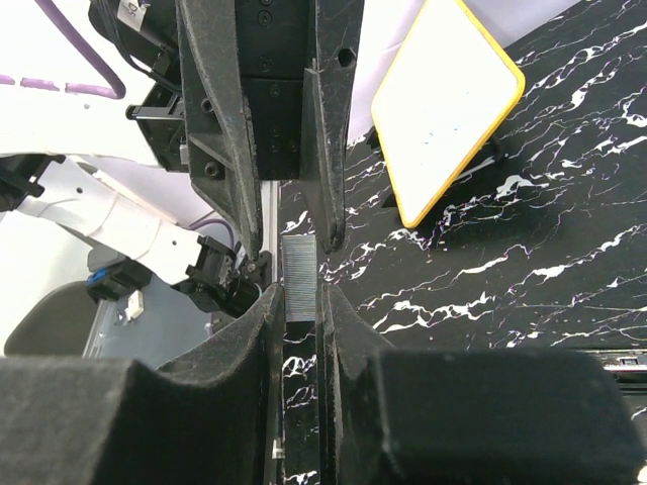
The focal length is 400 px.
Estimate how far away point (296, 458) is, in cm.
45.3
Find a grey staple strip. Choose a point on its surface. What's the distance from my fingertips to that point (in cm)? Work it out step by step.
Where the fingertips would meet: at (302, 291), depth ≈ 14.9 cm
Grey staple strip: at (297, 248), depth ≈ 14.7 cm
Ahead = object depth - fingertip depth = 14.7 - 14.9 = -0.2 cm
Right of the fingertips ≈ -0.2 cm
Down from the fingertips ≈ -1.6 cm
Distance = sqrt(ahead^2 + right^2 + down^2) = sqrt((-0.2)^2 + (-0.2)^2 + (-1.6)^2) = 1.6 cm
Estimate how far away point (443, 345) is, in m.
0.421
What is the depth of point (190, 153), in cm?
18.8
